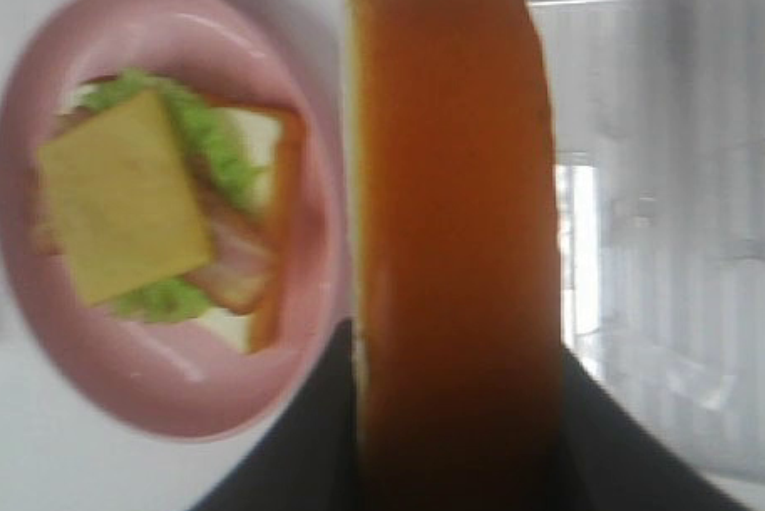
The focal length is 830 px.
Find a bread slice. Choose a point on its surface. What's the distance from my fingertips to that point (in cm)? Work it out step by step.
Where the fingertips would meet: at (426, 373), depth ≈ 12.0 cm
Bread slice: at (449, 124), depth ≈ 7.7 cm
Forward = object depth − fingertip depth = 7.7 − 12.0 = -4.3 cm
Right of the fingertips ≈ 0.2 cm
Down from the fingertips ≈ -3.4 cm
Total distance = √(forward² + right² + down²) = √((-4.3)² + 0.2² + (-3.4)²) = 5.5 cm
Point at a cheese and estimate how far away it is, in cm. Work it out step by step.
Position in the image: (129, 225)
Edge pixels: (93, 120), (149, 281)
Apparent span = √((149 − 93)² + (281 − 120)²) = 170 px
Real span ≈ 7.7 cm
Distance from the camera = focal length × real span ÷ apparent span = 830 × 7.7 ÷ 170 = 37.6 cm
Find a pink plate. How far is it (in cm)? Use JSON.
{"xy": [166, 379], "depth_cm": 40.2}
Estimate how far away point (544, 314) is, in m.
0.08
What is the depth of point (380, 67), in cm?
7.8
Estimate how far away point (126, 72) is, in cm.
37.3
